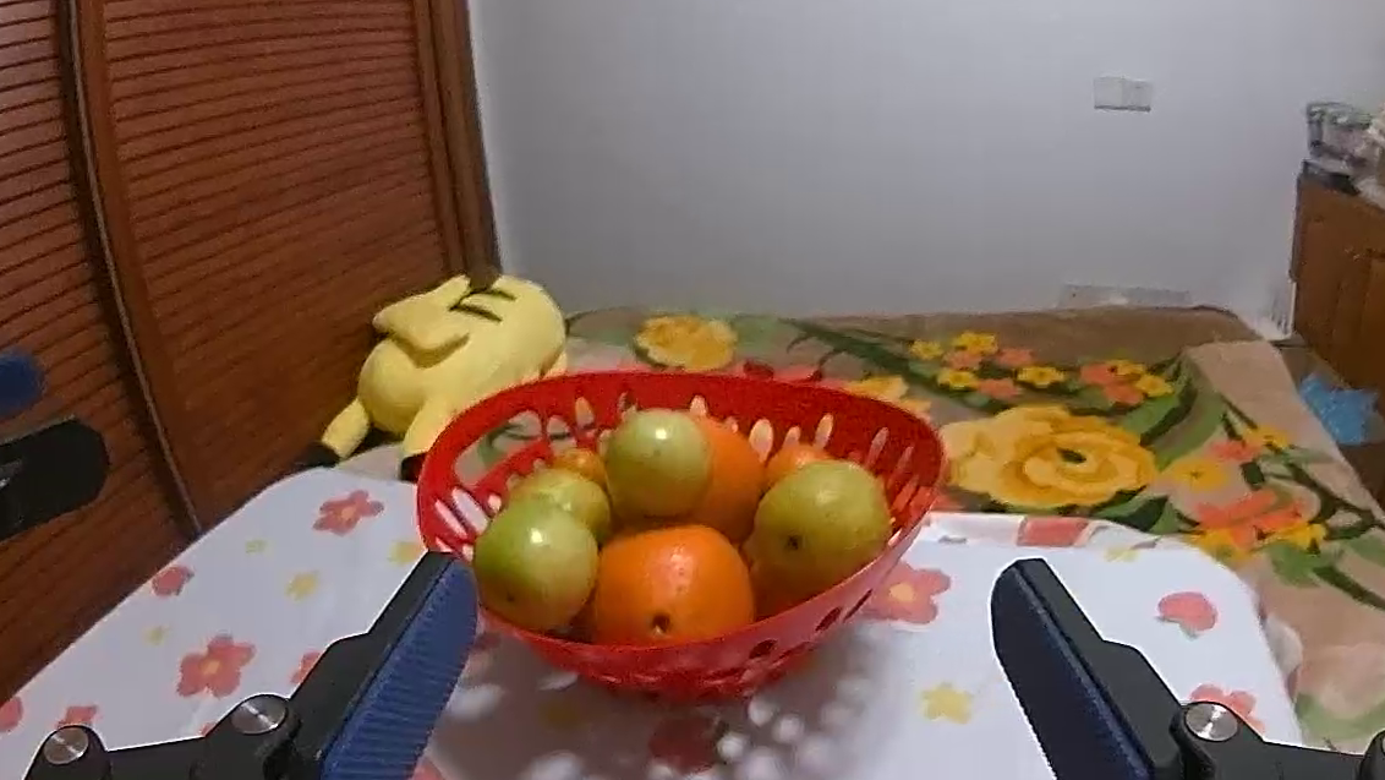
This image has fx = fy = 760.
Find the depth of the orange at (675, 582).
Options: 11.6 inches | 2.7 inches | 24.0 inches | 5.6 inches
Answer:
11.6 inches
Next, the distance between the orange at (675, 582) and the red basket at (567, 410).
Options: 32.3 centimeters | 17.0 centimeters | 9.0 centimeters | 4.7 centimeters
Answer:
17.0 centimeters
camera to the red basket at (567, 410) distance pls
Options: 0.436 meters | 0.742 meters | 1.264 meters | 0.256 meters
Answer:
0.436 meters
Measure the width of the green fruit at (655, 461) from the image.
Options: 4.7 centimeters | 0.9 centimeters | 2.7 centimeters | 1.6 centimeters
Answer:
4.7 centimeters
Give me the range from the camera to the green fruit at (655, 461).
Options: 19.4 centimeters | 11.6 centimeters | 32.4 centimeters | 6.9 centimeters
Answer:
32.4 centimeters
